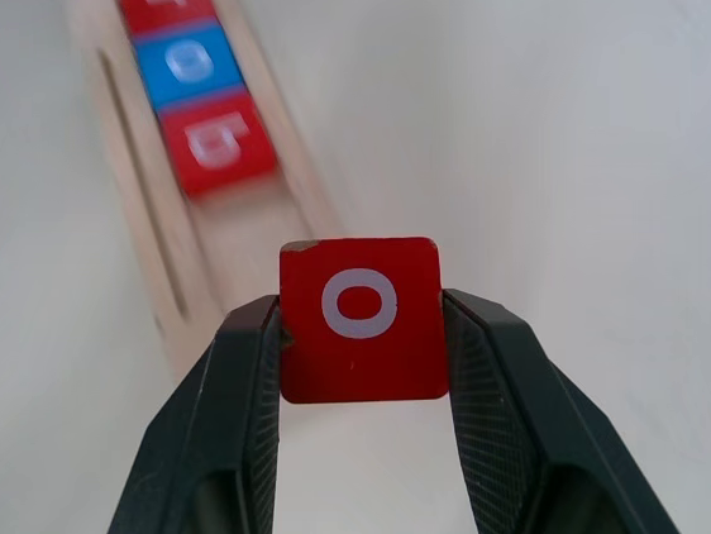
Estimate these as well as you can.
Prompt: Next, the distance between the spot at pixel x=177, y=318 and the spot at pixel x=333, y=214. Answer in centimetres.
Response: A string stretched from the spot at pixel x=177, y=318 to the spot at pixel x=333, y=214 would measure 5.9 cm.

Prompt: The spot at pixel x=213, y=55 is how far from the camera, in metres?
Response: Along the camera's viewing axis, the spot at pixel x=213, y=55 is 0.167 m out.

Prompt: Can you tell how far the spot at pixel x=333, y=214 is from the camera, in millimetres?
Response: From where the picture was taken, the spot at pixel x=333, y=214 is about 166 mm away.

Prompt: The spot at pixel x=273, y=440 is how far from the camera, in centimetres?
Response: Along the camera's viewing axis, the spot at pixel x=273, y=440 is 7.8 cm out.

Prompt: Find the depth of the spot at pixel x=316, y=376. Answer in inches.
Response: Measured from the camera, the spot at pixel x=316, y=376 is 3.7 in away.

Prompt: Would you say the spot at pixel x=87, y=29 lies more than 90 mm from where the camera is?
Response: yes

